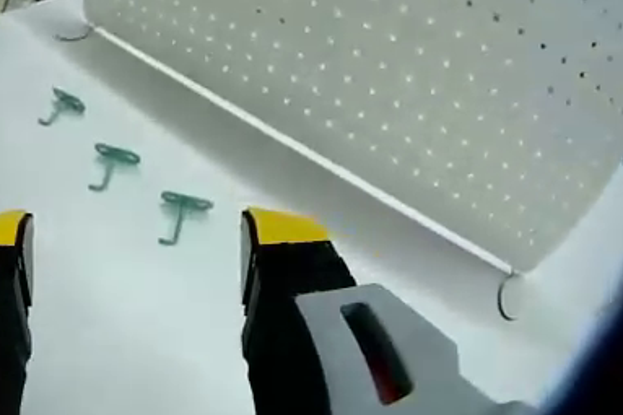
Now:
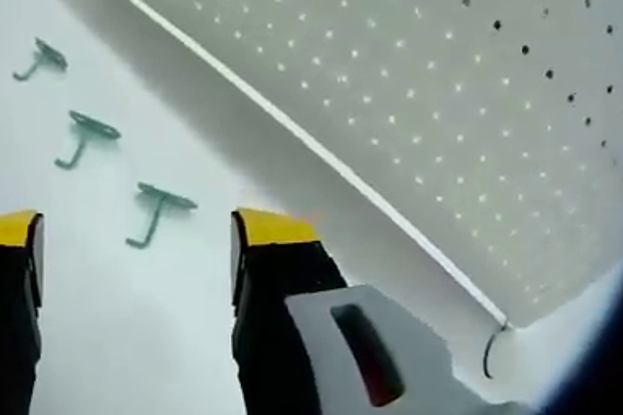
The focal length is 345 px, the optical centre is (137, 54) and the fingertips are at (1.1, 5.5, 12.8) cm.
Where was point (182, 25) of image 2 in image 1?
[179, 67]
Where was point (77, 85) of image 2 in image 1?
[95, 124]
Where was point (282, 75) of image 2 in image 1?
[268, 97]
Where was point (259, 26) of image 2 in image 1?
[243, 60]
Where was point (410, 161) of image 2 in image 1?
[406, 159]
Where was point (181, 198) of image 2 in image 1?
[199, 200]
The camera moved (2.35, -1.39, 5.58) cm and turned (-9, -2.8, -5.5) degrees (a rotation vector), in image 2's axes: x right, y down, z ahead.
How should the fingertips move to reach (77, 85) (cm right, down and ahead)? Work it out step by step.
Match in image 1: (95, 124)
Lens distortion: small
With the camera's turn undone = (95, 124) rotated by (9, 2.8, 5.5) degrees = (109, 65)
Disparity in x = 109 - 77 = 32 px
Pixels from centre = 109 - 137 = -28 px
Depth = (focal length * move right - pixels from centre * move ahead) / disparity = (345 * 2.35 - (-28) * 5.58) / 32 = (810.75 - (-156.24)) / 32 = 966.99 / 32 = 30.2 cm
Right of the camera = (x - centre x) * depth / focal length = (77 - 137) * 30.2 / 345 = -5.3 cm
Down from the camera = (y - centre y) * depth / focal length = (85 - 54) * 30.2 / 345 = 2.7 cm
Offset = (right, down, depth) - fingertips = (-5.3, 2.7, 30.2) - (1.1, 5.5, 12.8) = (-6.4, -2.8, 17.4) cm
Is that point where the fingertips would close? no
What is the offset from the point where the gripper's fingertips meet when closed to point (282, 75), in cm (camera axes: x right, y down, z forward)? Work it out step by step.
Match in image 1: (268, 97)
Lens distortion: too large to triangulate
Depth by eye ~ 27.3 cm
Right of the camera ~ 12.3 cm
Down from the camera ~ 1.8 cm
Offset = (right, down, depth) - fingertips = (12.3, 1.8, 27.3) - (1.1, 5.5, 12.8) = (11.2, -3.7, 14.5) cm
Is that point where the fingertips would close? no
